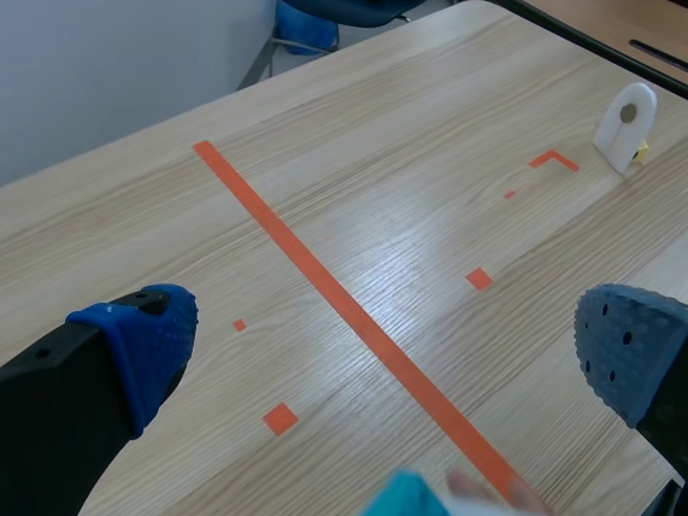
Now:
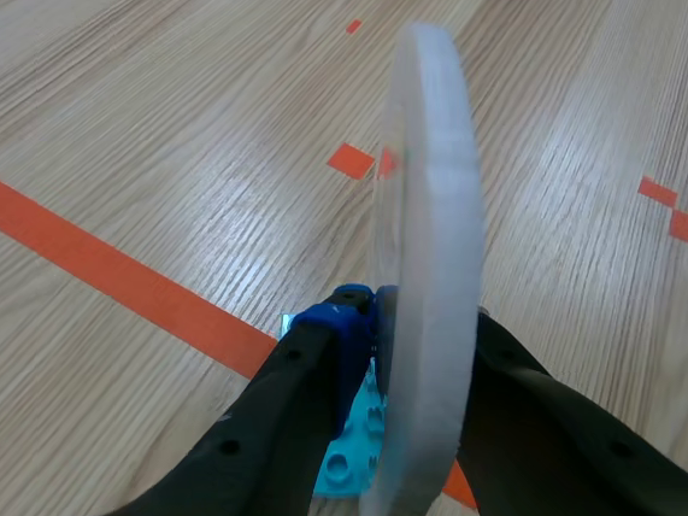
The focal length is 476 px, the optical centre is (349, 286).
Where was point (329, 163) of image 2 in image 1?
[467, 277]
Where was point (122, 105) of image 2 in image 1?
[366, 215]
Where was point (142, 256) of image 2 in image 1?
[358, 298]
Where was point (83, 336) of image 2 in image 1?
[323, 328]
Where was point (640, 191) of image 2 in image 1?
hidden
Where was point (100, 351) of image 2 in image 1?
[328, 337]
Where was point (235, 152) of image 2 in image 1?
[417, 256]
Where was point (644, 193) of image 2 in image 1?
hidden
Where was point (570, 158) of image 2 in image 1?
hidden
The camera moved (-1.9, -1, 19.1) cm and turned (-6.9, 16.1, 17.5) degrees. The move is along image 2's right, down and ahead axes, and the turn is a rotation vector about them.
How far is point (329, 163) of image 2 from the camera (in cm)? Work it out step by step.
Same point in image 1: (467, 277)
Lens distortion: small
With the camera's turn undone = (467, 277) rotated by (6.9, -16.1, -17.5) degrees = (317, 206)
Shift in y = 206 - 163 = 43 px
Pixels from centre = 206 - 286 = -80 px
Depth = (focal length × move down - pixels from centre × move ahead) / shift = (476 × (-1) - (-80) × 19.1) / 43 = (-476 - (-1528)) / 43 = 1052 / 43 = 24.5 cm
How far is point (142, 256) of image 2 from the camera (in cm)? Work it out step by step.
Same point in image 1: (358, 298)
Lens distortion: small
With the camera's turn undone = (358, 298) rotated by (6.9, -16.1, -17.5) degrees = (217, 258)
Shift in x = 217 - 142 = 75 px
Pixels from centre = 217 - 349 = -132 px
Depth = (focal length × move right - pixels from centre × move ahead) / shift = (476 × (-1.9) - (-132) × 19.1) / 75 = (-904.4 - (-2521.2)) / 75 = 1616.8 / 75 = 21.6 cm
